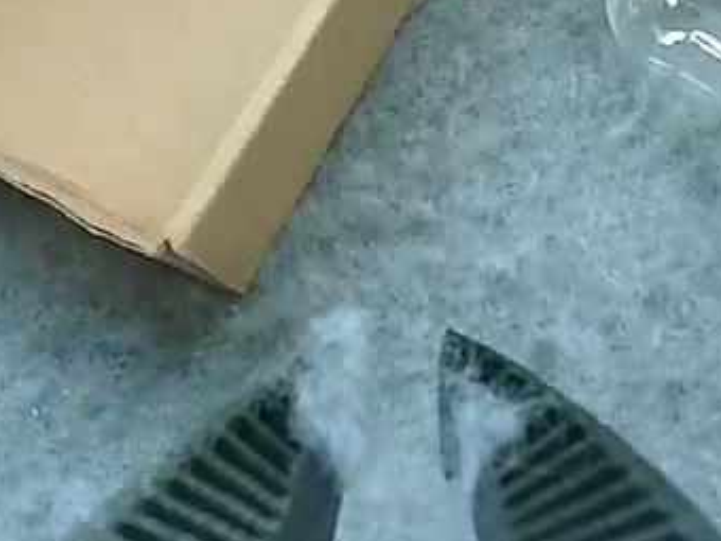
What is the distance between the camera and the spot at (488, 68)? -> Roughly 216 mm.
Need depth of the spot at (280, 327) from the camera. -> Close to 213 mm.
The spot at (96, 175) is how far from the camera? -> 228 mm.
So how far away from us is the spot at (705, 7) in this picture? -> It's 208 mm away.
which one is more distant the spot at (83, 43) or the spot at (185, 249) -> The more distant is the spot at (83, 43).
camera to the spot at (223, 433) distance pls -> It's 114 mm away.
